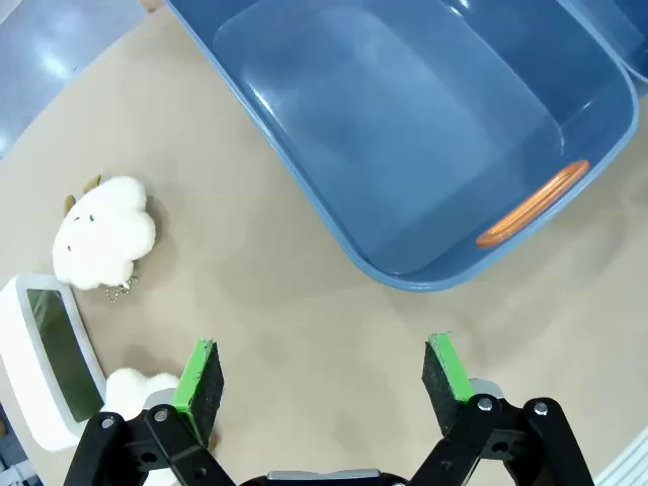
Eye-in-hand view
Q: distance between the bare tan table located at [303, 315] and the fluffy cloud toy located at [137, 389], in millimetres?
It comes to 128 millimetres.
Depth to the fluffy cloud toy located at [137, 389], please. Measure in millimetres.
Roughly 216 millimetres from the viewpoint.
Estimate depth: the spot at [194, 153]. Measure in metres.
Its depth is about 0.271 metres.
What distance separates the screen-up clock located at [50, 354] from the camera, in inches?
Its depth is about 8.2 inches.
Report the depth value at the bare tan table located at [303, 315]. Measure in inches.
I'd estimate 9.8 inches.
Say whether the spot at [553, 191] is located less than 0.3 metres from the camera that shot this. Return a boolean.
True
